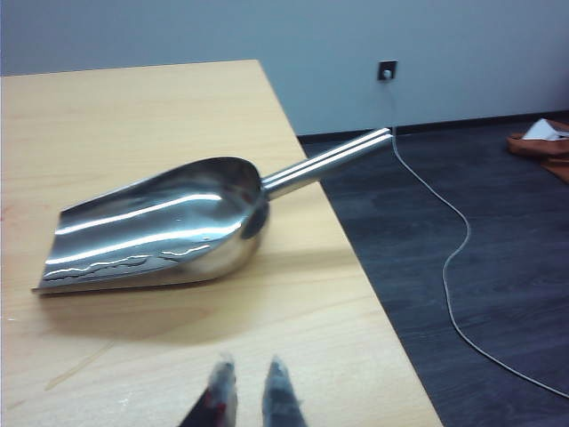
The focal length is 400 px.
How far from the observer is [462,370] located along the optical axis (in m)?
1.071

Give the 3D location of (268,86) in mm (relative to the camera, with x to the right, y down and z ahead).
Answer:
(-33, -191, 617)

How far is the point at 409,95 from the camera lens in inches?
82.62

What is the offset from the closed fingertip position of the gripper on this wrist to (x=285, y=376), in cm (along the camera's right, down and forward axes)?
(0.7, 5.5, 13.3)

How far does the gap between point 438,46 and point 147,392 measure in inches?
83.53

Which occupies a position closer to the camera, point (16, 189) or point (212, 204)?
point (212, 204)

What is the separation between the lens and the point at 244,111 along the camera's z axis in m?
0.539

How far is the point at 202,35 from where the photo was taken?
167.0cm

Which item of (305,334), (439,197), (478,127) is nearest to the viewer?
(305,334)

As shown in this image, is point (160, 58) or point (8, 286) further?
point (160, 58)

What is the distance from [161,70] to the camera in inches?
26.85

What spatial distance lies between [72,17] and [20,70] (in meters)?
0.300

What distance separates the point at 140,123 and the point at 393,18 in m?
1.670

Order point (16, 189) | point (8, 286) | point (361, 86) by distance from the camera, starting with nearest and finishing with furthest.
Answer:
1. point (8, 286)
2. point (16, 189)
3. point (361, 86)

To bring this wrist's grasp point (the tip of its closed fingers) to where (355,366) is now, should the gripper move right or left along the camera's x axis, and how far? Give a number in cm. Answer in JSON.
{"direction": "right", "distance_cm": 4.7}

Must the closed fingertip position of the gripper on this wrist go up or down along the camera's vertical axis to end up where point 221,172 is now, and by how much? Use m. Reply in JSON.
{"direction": "up", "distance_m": 0.069}

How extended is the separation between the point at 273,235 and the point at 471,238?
136.0cm

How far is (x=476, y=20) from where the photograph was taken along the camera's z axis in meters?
1.925

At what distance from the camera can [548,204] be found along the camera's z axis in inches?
65.98

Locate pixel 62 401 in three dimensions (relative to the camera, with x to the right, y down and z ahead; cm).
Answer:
(-12.1, 10.1, 21.7)

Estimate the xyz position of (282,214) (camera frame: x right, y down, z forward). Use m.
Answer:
(-0.006, 0.002, 0.353)

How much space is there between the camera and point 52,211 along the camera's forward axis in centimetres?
35.7

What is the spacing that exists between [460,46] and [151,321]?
2.151 meters

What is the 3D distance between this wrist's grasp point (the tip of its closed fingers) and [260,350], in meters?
0.153

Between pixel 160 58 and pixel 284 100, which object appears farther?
pixel 284 100

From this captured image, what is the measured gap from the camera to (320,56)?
187.3 centimetres

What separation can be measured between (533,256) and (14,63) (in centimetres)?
203.9
